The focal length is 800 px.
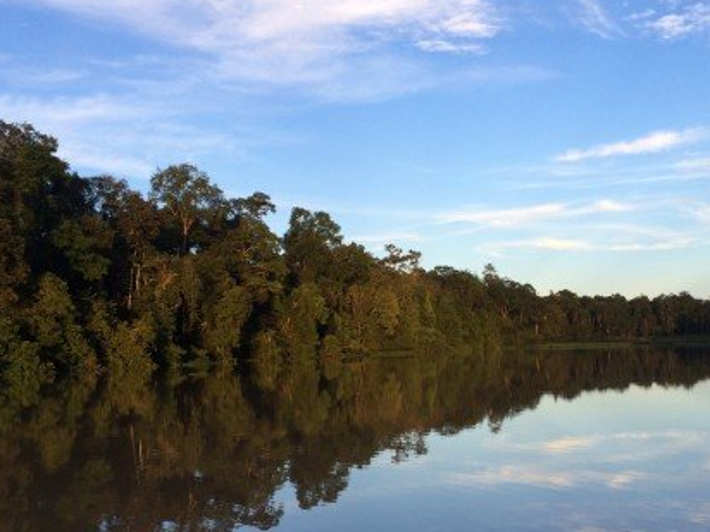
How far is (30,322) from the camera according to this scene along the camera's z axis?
27.2 meters

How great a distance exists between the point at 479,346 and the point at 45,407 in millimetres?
53014

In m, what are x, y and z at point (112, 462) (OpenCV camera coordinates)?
(-2.93, 2.40, 9.95)

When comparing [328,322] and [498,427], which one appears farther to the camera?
[328,322]

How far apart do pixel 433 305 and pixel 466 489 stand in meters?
52.6

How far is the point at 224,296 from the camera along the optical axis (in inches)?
1475

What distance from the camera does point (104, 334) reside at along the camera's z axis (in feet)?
99.9

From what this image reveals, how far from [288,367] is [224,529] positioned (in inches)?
1159

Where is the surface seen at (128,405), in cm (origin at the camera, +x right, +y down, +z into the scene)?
(-479, 298, 1745)

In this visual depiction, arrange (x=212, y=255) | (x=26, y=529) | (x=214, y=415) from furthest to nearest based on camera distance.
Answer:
(x=212, y=255)
(x=214, y=415)
(x=26, y=529)

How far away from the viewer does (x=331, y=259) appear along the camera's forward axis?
165 feet

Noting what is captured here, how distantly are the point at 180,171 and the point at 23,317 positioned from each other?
42.5 feet

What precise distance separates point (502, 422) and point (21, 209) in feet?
69.1

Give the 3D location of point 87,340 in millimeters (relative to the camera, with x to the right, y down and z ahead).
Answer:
(-9486, 2677, 29505)

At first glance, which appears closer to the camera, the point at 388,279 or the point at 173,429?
the point at 173,429

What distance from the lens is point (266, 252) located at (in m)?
41.8

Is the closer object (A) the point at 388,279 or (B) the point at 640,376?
(B) the point at 640,376

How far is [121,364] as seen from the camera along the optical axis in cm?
3040

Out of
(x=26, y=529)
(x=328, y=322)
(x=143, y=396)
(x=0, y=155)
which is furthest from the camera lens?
(x=328, y=322)

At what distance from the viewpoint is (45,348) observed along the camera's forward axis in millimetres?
28086

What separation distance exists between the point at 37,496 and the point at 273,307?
3488cm

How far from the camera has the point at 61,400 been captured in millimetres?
18585

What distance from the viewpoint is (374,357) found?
47885 millimetres
